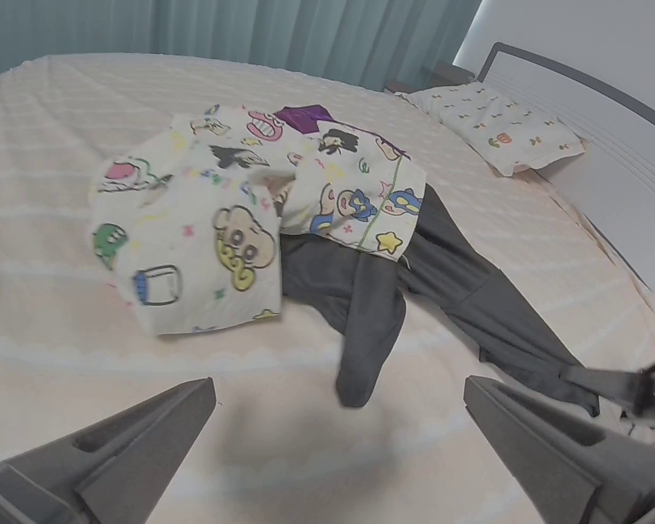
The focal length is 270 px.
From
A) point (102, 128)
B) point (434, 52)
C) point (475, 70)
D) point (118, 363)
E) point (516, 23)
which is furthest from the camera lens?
point (434, 52)

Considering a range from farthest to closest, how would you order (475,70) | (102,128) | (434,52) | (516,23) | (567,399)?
(434,52), (475,70), (516,23), (102,128), (567,399)

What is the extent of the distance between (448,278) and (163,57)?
1.139 m

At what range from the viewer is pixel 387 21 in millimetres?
1102

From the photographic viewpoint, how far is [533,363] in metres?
0.214

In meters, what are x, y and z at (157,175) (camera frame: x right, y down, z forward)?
(-0.135, -0.067, 0.189)

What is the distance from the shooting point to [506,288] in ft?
0.763

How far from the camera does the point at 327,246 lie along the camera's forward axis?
0.758ft

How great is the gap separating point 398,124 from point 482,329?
68.9 centimetres

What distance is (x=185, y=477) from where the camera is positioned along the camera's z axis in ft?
0.400

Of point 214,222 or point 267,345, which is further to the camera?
point 267,345

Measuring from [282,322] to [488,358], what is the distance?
19.7 cm

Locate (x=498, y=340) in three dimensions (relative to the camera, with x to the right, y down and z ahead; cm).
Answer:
(15.9, 7.4, 22.3)

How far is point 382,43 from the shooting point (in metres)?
1.196

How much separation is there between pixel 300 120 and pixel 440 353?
0.330 meters

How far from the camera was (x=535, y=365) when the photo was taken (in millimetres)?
213

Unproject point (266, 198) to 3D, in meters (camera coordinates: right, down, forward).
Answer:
(-0.040, -0.042, 0.176)

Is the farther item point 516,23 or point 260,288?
point 516,23

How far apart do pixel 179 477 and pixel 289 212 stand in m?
0.186

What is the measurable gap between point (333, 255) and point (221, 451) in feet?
0.537

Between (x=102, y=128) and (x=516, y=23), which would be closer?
(x=102, y=128)

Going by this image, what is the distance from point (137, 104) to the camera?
40.8 centimetres

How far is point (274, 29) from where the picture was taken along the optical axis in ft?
3.425
